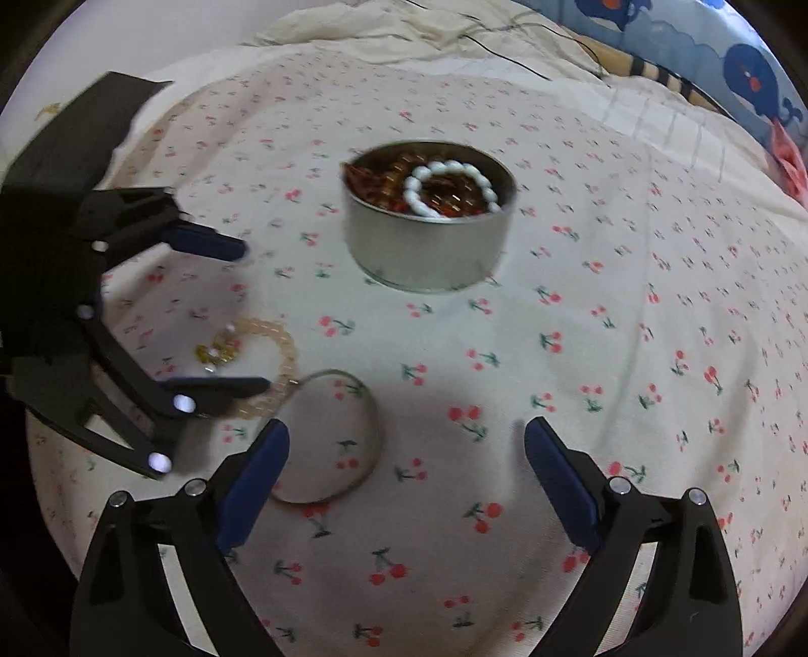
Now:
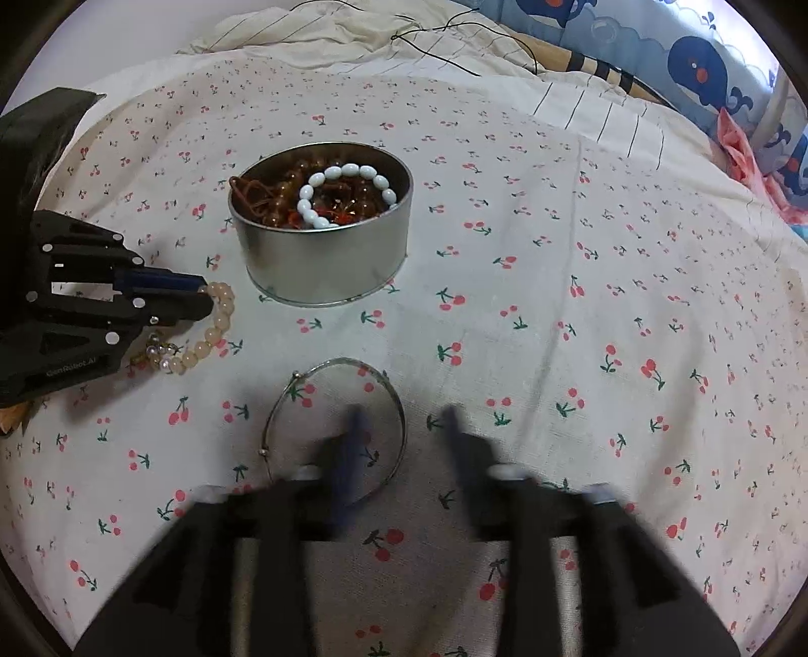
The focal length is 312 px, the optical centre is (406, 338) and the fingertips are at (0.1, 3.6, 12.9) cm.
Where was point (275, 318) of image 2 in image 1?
[384, 301]
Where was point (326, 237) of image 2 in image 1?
[439, 228]
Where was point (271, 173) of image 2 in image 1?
[378, 163]
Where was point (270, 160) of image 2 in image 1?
[376, 152]
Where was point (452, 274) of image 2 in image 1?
[547, 273]
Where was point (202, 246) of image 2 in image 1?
[300, 228]
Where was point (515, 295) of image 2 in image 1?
[602, 297]
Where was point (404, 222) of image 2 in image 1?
[506, 221]
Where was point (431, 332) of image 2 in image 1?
[532, 323]
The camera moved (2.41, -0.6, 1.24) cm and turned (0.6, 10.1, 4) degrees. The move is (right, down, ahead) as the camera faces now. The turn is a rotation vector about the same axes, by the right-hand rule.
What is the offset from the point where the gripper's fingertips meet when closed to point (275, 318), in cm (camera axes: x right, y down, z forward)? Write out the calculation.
Match in image 1: (384, 301)
Lens distortion: too large to triangulate
Depth: about 14.2 cm
Right of the camera: about -6.3 cm
Down from the camera: about -1.0 cm
From the fingertips = (right, down, depth) - fingertips = (-6.3, -1.0, 14.2) - (0.1, 3.6, 12.9) = (-6.4, -4.6, 1.3) cm
Between the fingers? no
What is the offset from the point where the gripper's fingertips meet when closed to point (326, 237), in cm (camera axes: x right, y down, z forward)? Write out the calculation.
Match in image 1: (439, 228)
Lens distortion: too large to triangulate
Depth: about 12.0 cm
Right of the camera: about -3.3 cm
Down from the camera: about -4.1 cm
From the fingertips = (right, down, depth) - fingertips = (-3.3, -4.1, 12.0) - (0.1, 3.6, 12.9) = (-3.4, -7.7, -0.9) cm
Between the fingers? no
